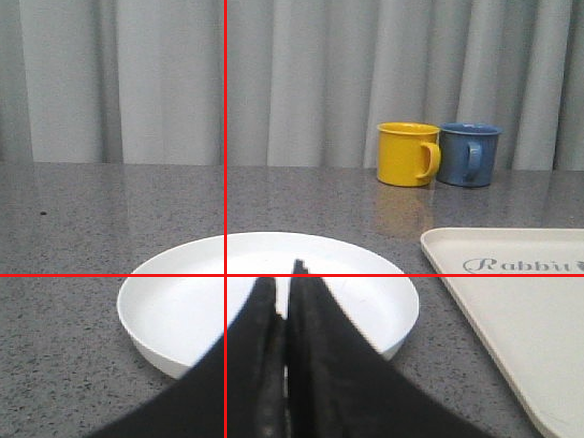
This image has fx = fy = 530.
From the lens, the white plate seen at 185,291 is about 0.37 m away.
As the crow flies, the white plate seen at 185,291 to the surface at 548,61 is 0.58 m.
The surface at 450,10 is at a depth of 0.68 m.
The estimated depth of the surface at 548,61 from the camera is 0.69 m.
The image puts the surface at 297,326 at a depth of 0.11 m.
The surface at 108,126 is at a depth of 0.72 m.
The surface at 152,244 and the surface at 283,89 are 0.33 m apart.
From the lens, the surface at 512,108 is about 0.72 m away.
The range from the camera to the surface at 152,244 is 0.46 m.
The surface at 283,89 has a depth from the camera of 0.70 m.
